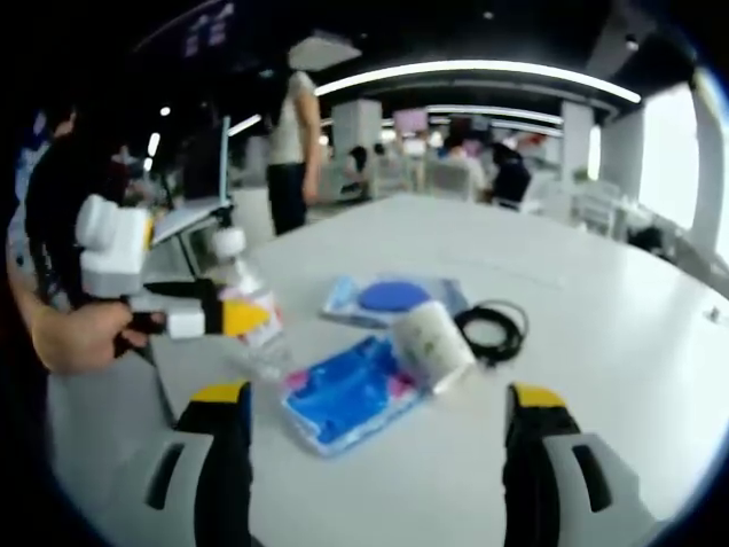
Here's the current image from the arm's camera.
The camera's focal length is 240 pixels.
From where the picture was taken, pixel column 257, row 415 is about 213 mm away.
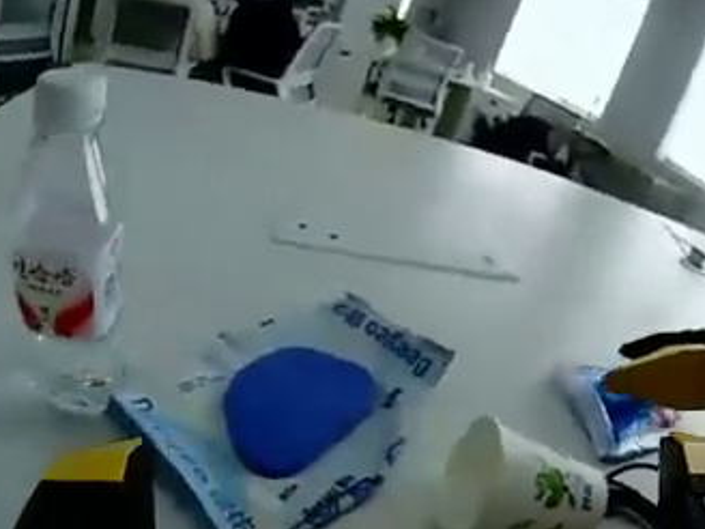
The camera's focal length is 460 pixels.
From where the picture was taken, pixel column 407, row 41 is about 2966 mm away.
